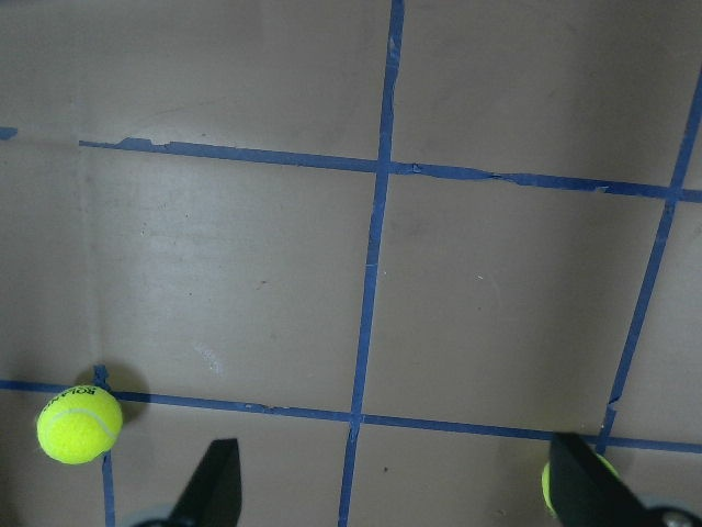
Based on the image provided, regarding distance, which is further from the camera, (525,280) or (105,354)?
(105,354)

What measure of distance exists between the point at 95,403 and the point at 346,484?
0.250 m

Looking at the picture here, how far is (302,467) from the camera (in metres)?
0.507

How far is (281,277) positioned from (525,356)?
0.233 m

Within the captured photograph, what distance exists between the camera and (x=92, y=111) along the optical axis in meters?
0.408

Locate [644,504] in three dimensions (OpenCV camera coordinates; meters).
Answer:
(0.290, 0.247, 0.509)

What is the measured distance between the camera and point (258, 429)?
49.5 cm

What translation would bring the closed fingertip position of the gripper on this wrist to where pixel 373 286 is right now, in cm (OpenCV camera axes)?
(0.3, -3.7, 28.7)

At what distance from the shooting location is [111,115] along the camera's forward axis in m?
0.409

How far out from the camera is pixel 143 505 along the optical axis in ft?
1.731

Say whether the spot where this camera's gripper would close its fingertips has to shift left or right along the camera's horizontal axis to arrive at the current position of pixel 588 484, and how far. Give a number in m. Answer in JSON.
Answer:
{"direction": "right", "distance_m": 0.045}

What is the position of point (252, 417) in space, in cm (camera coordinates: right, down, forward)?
(-10.2, 15.3, 49.1)

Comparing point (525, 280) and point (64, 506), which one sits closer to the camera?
point (525, 280)

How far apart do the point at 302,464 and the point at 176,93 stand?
36.3 centimetres

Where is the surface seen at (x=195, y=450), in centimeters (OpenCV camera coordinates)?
(-16.1, 19.0, 50.4)

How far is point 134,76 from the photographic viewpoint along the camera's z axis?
0.399 m

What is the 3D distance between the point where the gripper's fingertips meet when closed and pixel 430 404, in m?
0.336

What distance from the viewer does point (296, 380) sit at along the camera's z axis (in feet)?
1.566

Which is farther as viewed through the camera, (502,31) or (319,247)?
(319,247)

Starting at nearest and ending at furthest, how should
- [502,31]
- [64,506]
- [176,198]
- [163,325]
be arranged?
1. [502,31]
2. [176,198]
3. [163,325]
4. [64,506]

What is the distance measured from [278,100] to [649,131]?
29.6cm

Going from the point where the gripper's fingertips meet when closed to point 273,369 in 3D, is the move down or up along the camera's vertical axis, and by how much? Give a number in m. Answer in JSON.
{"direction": "down", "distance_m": 0.042}

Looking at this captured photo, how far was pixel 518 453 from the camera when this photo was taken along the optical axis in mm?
495

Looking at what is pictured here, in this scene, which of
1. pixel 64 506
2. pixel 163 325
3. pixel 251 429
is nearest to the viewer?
pixel 163 325

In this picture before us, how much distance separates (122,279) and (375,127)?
0.852 feet

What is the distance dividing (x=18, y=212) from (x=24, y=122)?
7.8 centimetres

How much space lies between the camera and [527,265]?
43.7 centimetres
